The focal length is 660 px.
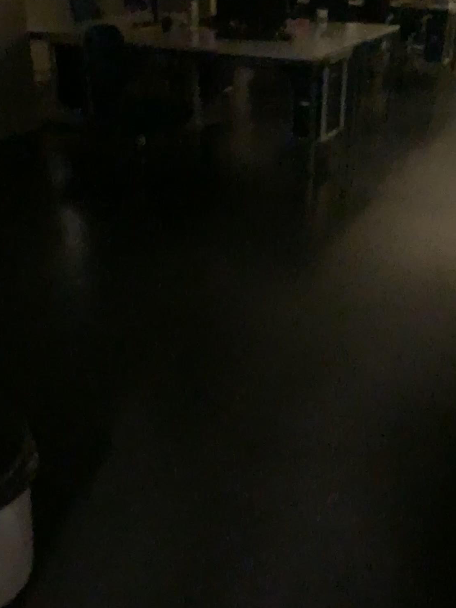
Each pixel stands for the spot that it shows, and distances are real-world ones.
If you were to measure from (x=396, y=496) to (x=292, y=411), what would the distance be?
45cm

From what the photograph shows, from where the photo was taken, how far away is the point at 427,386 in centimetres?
221

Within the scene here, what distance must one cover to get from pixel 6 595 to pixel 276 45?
3.65 meters

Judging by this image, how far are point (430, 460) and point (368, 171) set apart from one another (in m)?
2.54

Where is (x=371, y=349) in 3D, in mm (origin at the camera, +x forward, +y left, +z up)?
(2416, -525, -167)

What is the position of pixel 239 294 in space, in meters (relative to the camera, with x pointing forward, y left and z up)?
(2.81, -0.05, 0.04)

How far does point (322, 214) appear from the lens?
3.54 metres

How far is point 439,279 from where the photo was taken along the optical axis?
2884 mm

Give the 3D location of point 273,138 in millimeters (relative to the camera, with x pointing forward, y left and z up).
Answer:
(4777, -333, 1213)

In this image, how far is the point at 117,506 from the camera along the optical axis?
1.79 meters

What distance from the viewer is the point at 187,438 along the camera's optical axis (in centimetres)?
202

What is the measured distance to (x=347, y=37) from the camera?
4393 millimetres

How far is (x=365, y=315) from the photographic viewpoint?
2628mm

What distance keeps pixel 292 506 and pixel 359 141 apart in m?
3.40

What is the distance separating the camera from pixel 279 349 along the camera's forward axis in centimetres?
243

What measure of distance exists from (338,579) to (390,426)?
59cm

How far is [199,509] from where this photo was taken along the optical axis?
178 centimetres
